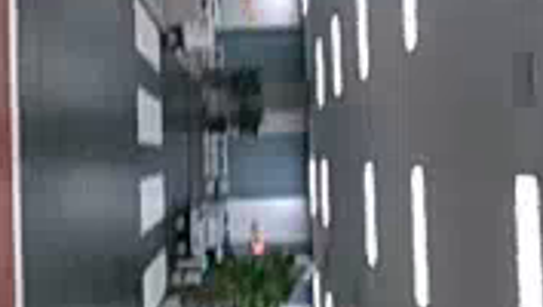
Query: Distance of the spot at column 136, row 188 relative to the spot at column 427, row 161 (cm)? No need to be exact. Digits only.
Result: 275
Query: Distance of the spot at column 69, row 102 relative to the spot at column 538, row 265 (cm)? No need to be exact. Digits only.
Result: 295
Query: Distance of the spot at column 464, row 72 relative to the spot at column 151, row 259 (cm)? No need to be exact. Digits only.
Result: 389
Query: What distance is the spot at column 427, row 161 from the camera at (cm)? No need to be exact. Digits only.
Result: 634
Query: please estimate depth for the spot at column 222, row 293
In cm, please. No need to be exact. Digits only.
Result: 902
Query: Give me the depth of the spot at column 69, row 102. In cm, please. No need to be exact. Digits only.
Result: 406
